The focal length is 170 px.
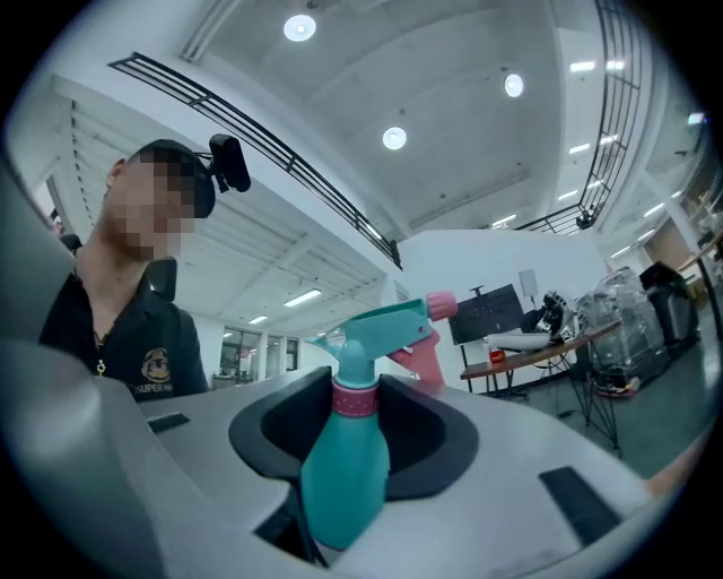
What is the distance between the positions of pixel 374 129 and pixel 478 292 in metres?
3.94

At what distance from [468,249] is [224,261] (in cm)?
454.0

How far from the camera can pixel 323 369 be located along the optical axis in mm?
99

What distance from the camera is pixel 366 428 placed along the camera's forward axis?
91mm

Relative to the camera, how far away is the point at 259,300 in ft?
12.95

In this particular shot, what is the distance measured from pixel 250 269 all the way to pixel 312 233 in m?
1.66

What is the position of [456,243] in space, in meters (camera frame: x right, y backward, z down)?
(1.964, -3.049, -0.867)

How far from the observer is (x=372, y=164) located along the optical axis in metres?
3.65

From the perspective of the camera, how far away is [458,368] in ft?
7.86

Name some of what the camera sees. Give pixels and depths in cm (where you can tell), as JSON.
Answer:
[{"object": "bottle", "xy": [345, 475]}, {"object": "pink collar", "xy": [354, 396], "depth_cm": 9.4}]

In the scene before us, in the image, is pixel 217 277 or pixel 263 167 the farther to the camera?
pixel 217 277

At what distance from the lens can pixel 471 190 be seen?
4.17m

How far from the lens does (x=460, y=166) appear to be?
357.6 centimetres

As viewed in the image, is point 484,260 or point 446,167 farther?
point 446,167

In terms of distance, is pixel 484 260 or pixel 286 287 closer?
pixel 484 260

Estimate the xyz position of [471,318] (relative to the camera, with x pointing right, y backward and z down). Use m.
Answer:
(1.766, -2.339, 0.481)

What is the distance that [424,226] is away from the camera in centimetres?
531.5

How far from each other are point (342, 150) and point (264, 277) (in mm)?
3315
